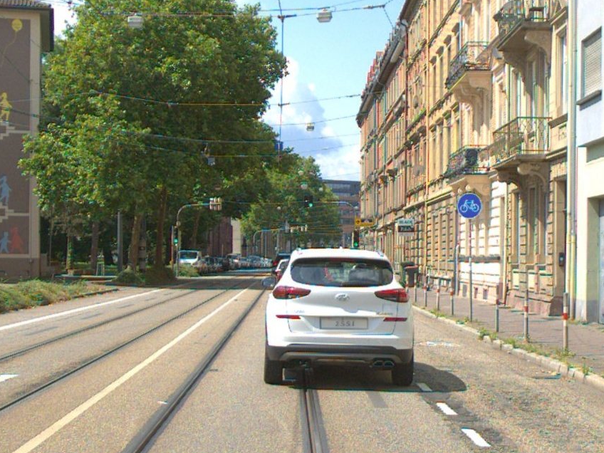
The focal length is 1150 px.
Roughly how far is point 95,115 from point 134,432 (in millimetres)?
48648

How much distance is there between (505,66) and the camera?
1434 inches

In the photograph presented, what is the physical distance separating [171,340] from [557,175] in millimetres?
13317

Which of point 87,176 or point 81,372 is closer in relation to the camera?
point 81,372

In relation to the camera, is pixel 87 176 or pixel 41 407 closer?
pixel 41 407

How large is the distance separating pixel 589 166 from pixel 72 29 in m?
38.8

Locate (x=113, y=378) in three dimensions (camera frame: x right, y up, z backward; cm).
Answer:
(-234, -181, -1430)

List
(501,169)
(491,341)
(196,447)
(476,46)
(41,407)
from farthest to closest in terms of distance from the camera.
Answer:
1. (476,46)
2. (501,169)
3. (491,341)
4. (41,407)
5. (196,447)

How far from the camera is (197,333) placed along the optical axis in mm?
22836

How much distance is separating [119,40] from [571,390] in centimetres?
4525

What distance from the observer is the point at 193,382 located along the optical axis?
14.4 m

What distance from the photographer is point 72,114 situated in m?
57.3

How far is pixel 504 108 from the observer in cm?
3675

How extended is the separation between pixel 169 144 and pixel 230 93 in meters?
6.03

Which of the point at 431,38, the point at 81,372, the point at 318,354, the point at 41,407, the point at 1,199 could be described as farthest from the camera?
the point at 1,199

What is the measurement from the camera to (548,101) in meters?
30.9

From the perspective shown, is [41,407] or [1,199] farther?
[1,199]

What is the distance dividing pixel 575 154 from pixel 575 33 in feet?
9.17

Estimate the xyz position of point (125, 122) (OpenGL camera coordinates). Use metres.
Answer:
(-8.41, 4.71, -55.09)

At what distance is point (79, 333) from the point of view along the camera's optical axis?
74.4 ft

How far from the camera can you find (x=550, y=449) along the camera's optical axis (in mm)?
9499

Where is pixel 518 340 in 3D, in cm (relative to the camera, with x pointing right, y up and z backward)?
(394, -198, -2075)

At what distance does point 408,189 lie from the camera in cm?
6723
